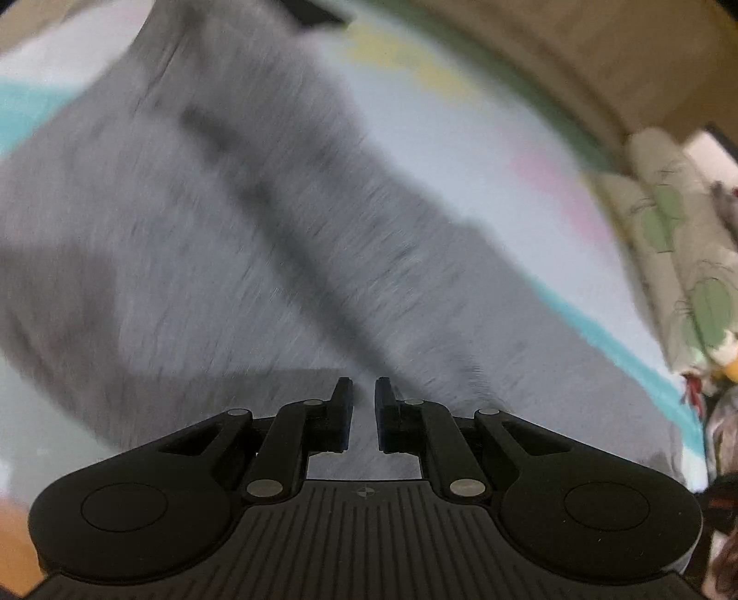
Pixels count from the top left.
[INFO] the surface at (494, 64) camera depth (metres): 0.822
[INFO] viewer distance to the surface at (406, 535) (metres): 0.048
[INFO] distance camera to the surface at (552, 466) (metres): 0.061
[INFO] excess range of the surface at (375, 128) relative to the surface at (257, 475) (metres): 0.292
